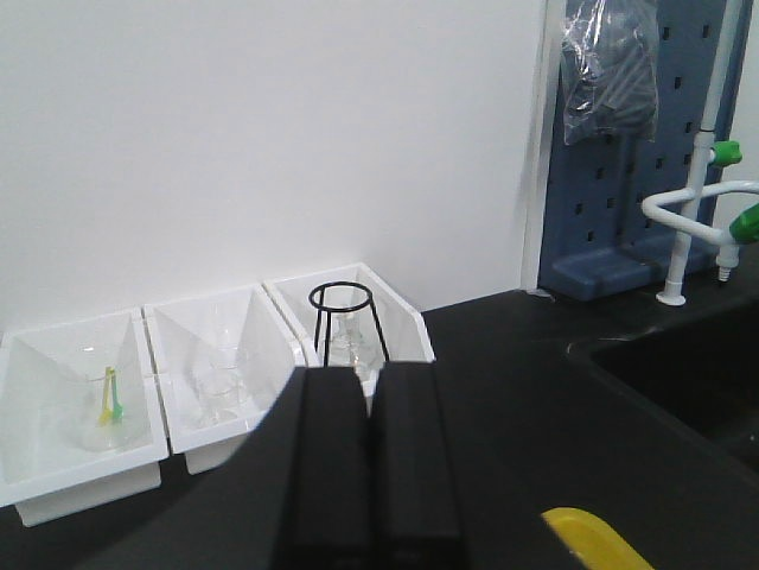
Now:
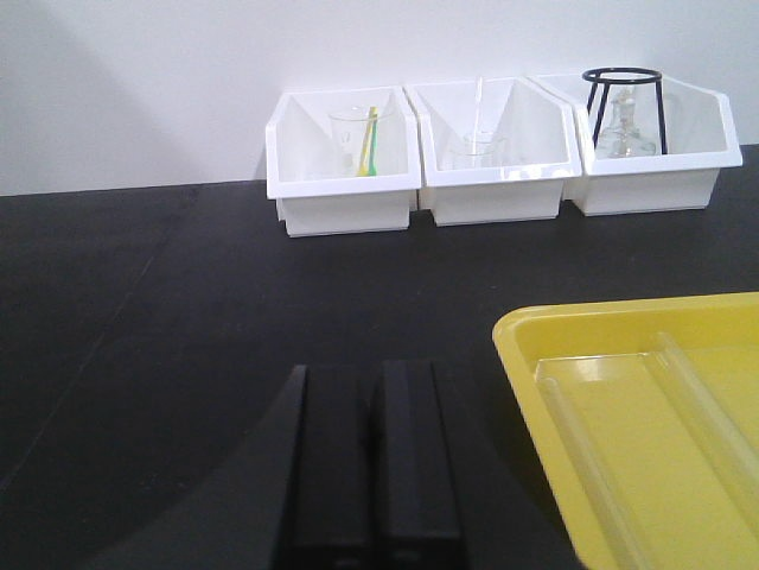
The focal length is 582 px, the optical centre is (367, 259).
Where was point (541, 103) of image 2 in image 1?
[276, 330]
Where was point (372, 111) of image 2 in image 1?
[108, 369]
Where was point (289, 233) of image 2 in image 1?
[26, 524]
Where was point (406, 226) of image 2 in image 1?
[158, 484]
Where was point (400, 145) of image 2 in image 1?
[142, 405]
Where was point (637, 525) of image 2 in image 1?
out of view
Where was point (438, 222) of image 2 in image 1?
[191, 472]
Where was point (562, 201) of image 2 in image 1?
hidden
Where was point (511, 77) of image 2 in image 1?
[249, 285]
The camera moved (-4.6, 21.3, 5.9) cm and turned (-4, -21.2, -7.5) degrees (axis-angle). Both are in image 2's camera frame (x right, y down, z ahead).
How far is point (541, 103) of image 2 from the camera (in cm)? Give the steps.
In image 1: (276, 330)
Lens distortion: small
Corrected for the turn = (276, 330) rotated by (4, 21.2, 7.5) degrees = (487, 291)
Shift in y = 291 - 103 = 188 px
Pixels from centre = 291 - 259 = 32 px
Depth = (focal length × move down - pixels from centre × move ahead) / shift = (582 × 21.3 - 32 × 5.9) / 188 = (12396.6 - 188.8) / 188 = 12207.8 / 188 = 64.9 cm
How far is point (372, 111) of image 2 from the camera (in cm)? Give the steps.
In image 1: (108, 369)
Lens distortion: small
Corrected for the turn = (108, 369) rotated by (4, 21.2, 7.5) degrees = (331, 301)
Shift in y = 301 - 111 = 190 px
Pixels from centre = 301 - 259 = 42 px
Depth = (focal length × move down - pixels from centre × move ahead) / shift = (582 × 21.3 - 42 × 5.9) / 190 = (12396.6 - 247.8) / 190 = 12148.8 / 190 = 63.9 cm
